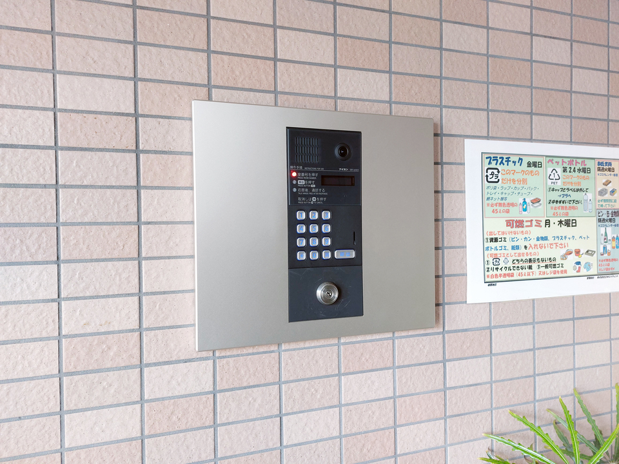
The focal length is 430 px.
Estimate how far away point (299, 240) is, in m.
0.675
